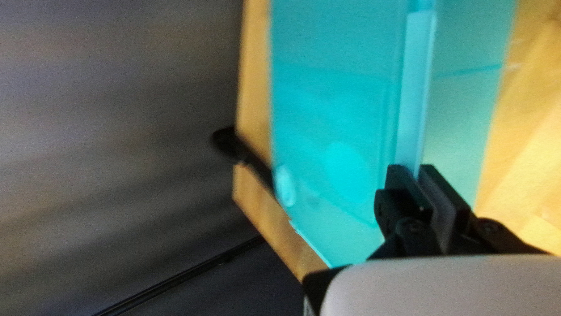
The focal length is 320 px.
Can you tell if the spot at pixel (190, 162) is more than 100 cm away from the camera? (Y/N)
N
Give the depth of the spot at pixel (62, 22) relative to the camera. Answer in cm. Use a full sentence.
The z-distance from the camera to the spot at pixel (62, 22) is 47.3 cm.
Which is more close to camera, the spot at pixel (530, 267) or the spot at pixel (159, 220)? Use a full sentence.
Of the spot at pixel (530, 267) and the spot at pixel (159, 220), nearest the camera position is the spot at pixel (530, 267).
